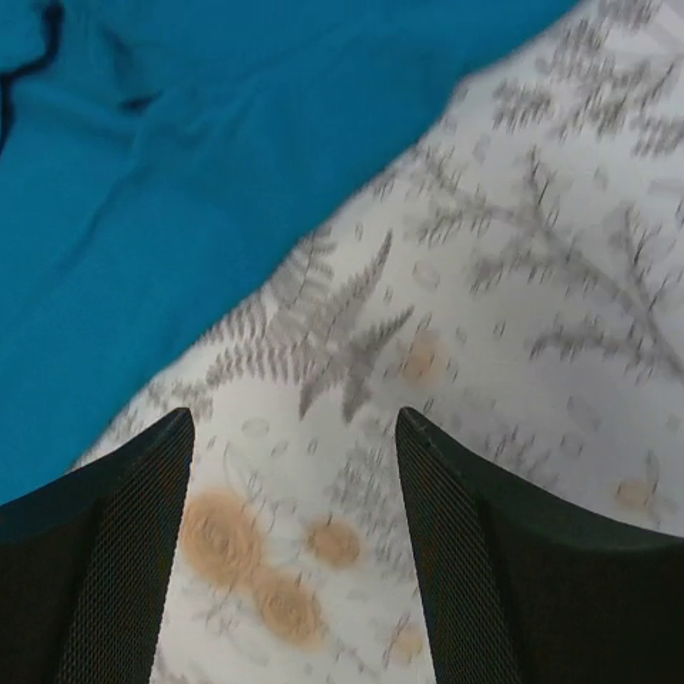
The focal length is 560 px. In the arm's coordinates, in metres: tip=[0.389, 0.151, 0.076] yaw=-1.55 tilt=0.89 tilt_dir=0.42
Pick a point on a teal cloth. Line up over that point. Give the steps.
Teal cloth: at (74, 181)
Going straight down, the gripper lands at: (371, 388)
Error right in the picture: about -0.141 m
Error up in the picture: about 0.088 m
Picture right, in the arm's axes = (cos(yaw), sin(yaw)) = (cos(-1.55), sin(-1.55)) = (0.021, -1.000)
Picture up, in the arm's axes = (-sin(yaw), cos(yaw)) = (1.000, 0.021)
Move = error right * picture right + error up * picture up = -0.141 * (0.021, -1.000) + 0.088 * (1.000, 0.021) = (0.085, 0.143) m
New position = tip + move = (0.389, 0.151) + (0.085, 0.143) = (0.474, 0.294) m
Distance to move = sqrt(0.085^2 + 0.143^2) = 0.166 m
Lined up to begin with (within 0.02 m)? 0.166 >= 0.02, so no
